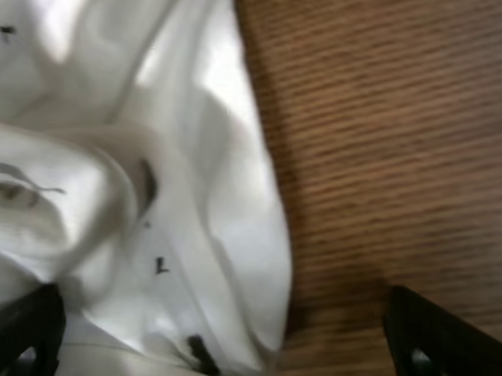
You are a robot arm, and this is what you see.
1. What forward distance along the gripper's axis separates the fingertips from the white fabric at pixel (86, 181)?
5 millimeters
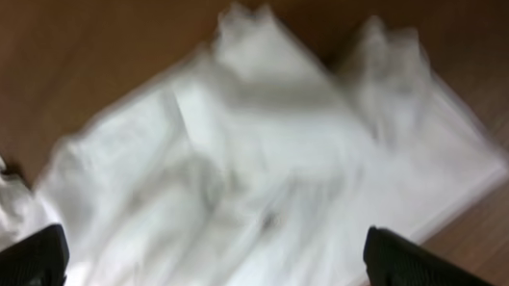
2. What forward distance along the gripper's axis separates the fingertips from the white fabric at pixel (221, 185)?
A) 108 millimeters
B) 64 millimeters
A) 108 millimeters
